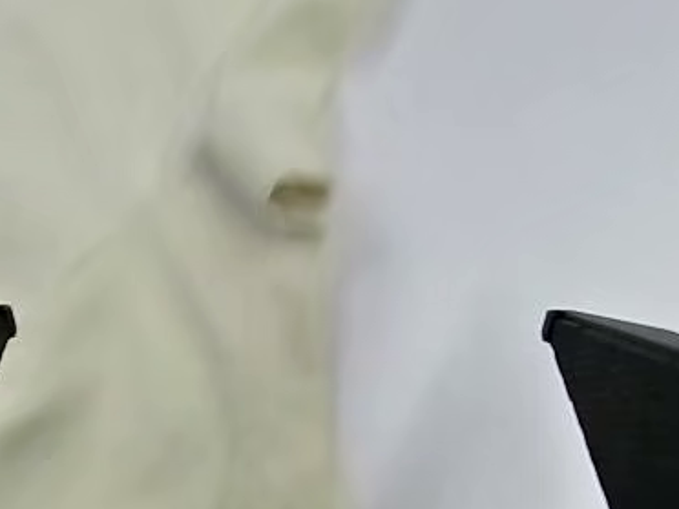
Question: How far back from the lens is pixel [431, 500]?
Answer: I'd say 15 centimetres.

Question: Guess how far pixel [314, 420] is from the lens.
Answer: Pixel [314, 420] sits about 16 centimetres away.

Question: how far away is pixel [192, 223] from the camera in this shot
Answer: Its depth is about 18 centimetres.

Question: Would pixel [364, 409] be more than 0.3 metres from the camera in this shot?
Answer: No

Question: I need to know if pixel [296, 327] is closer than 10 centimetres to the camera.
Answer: No

